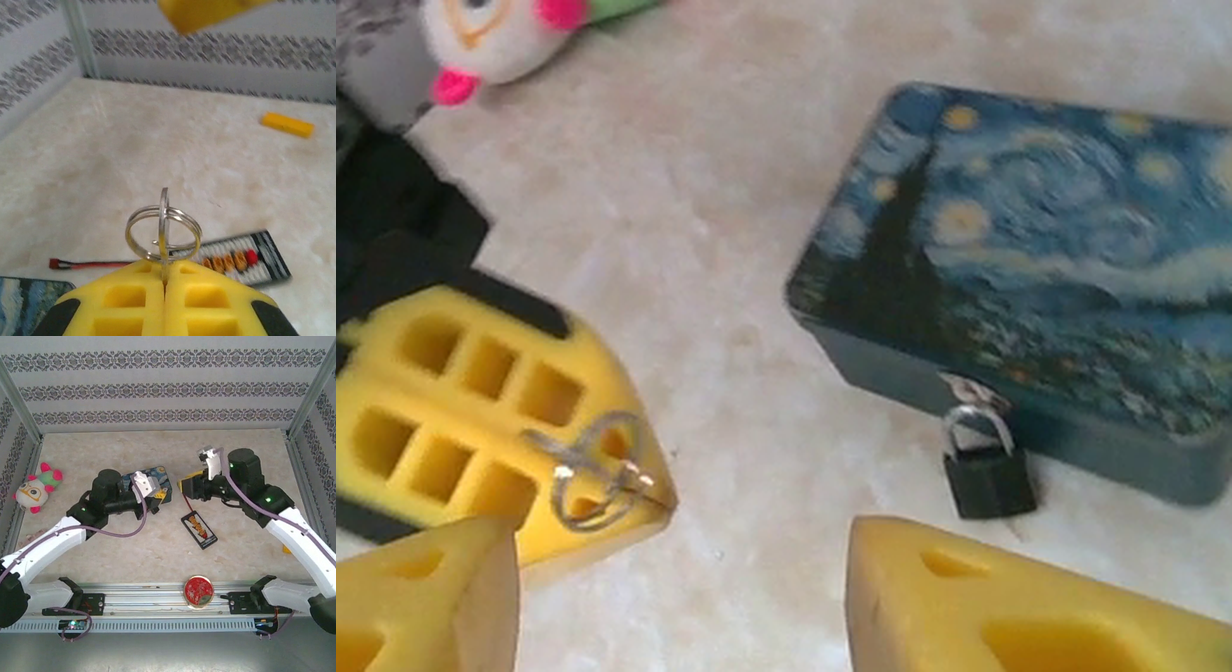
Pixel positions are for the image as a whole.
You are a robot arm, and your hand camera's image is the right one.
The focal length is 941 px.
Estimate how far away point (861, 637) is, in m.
0.089
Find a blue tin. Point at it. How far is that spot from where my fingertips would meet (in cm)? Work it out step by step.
Where the fingertips would meet: at (683, 564), depth ≈ 9.3 cm
Blue tin: at (1059, 260), depth ≈ 35.6 cm
Ahead = object depth − fingertip depth = 35.6 − 9.3 = 26.3 cm
Right of the fingertips ≈ 14.5 cm
Down from the fingertips ≈ -1.6 cm
Straight-line distance = √(ahead² + right² + down²) = √(26.3² + 14.5² + (-1.6)²) = 30.1 cm
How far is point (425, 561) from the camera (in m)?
0.081
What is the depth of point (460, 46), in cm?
65.4
